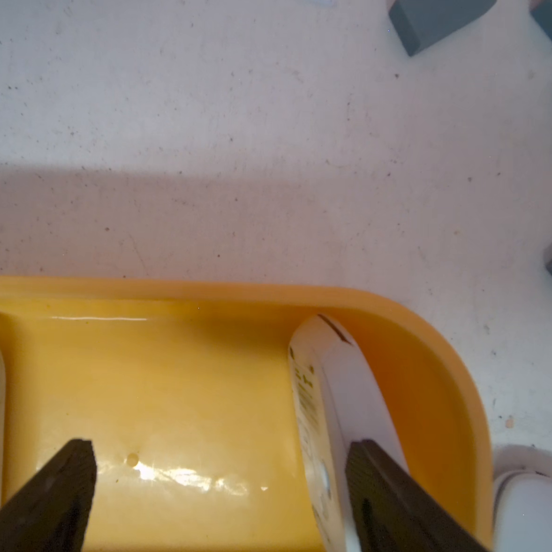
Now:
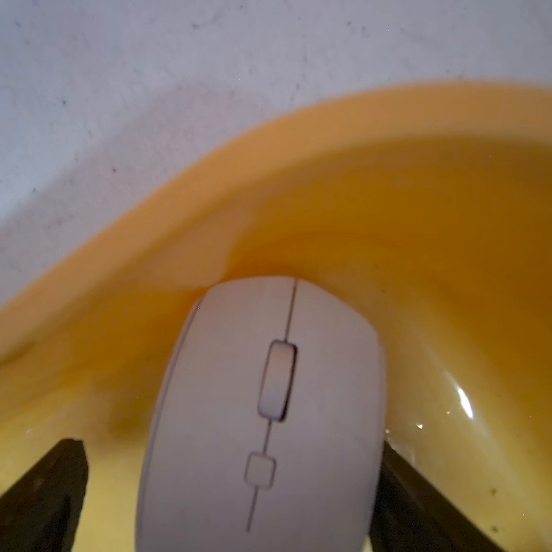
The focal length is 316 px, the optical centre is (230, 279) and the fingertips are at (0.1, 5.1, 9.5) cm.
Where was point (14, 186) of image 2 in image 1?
[168, 160]
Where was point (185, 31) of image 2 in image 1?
[321, 160]
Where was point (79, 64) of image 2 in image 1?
[254, 127]
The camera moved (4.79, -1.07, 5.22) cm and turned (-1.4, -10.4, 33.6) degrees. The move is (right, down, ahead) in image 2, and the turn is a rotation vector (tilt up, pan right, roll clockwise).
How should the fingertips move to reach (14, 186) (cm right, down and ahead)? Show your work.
Same point in image 1: (168, 160)
Lens distortion: small
With the camera's turn undone = (168, 160) rotated by (1.4, 10.4, -33.6) degrees = (167, 193)
Disparity in x = 167 - 14 = 153 px
Pixels from centre = 167 - 230 = -63 px
Depth = (focal length * move right - pixels from centre * move ahead) / disparity = (316 * 4.79 - (-63) * 5.22) / 153 = (1513.64 - (-328.86)) / 153 = 1842.5 / 153 = 12.0 cm
Right of the camera ≈ -8.2 cm
Down from the camera ≈ -3.3 cm
From the fingertips = (right, down, depth) - fingertips = (-8.2, -3.3, 12.0) - (0.1, 5.1, 9.5) = (-8.3, -8.4, 2.5) cm
Is that point where the fingertips would close? no
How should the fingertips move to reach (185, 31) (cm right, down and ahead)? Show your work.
Same point in image 1: (321, 160)
Lens distortion: small
With the camera's turn undone = (321, 160) rotated by (1.4, 10.4, -33.6) degrees = (294, 96)
Disparity in x = 294 - 185 = 109 px
Pixels from centre = 294 - 230 = 64 px
Depth = (focal length * move right - pixels from centre * move ahead) / disparity = (316 * 4.79 - 64 * 5.22) / 109 = (1513.64 - 334.08) / 109 = 1179.56 / 109 = 10.8 cm
Right of the camera ≈ -1.5 cm
Down from the camera ≈ -7.9 cm
From the fingertips = (right, down, depth) - fingertips = (-1.5, -7.9, 10.8) - (0.1, 5.1, 9.5) = (-1.6, -13.0, 1.3) cm
Is that point where the fingertips would close? no
